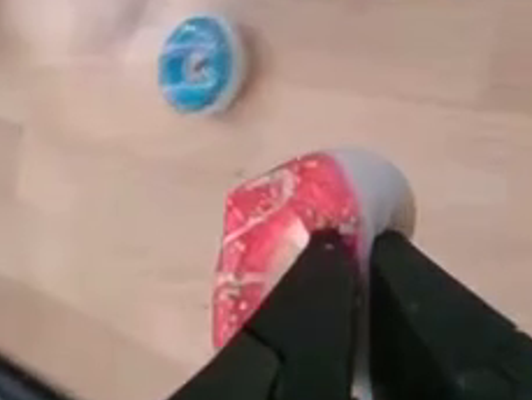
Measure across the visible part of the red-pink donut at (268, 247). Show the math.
True size ≈ 3.4 cm
Opposite edges: (216, 273), (404, 175)
Size in pixels = √((404 − 216)² + (273 − 175)²) = 212 px
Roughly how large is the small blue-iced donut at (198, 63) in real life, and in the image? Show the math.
True size ≈ 4.9 cm
Opposite edges: (200, 12), (200, 112)
Size in pixels = 112 − 12 = 100 px
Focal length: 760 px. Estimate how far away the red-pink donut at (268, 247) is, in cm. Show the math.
Depth = focal length × true size ÷ size in pixels = 760 × 3.4 ÷ 212 = 12.2 cm
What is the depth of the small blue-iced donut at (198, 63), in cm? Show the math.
Depth = focal length × true size ÷ size in pixels = 760 × 4.9 ÷ 100 = 37.2 cm
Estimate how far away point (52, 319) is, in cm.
44.5
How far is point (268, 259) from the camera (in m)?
0.115
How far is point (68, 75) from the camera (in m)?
0.460
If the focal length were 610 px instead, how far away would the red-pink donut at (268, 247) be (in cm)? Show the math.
Depth = focal length × true size ÷ size in pixels = 610 × 3.4 ÷ 212 = 9.8 cm
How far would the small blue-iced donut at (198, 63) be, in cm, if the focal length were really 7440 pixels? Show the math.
Depth = focal length × true size ÷ size in pixels = 7440 × 4.9 ÷ 100 = 364.6 cm
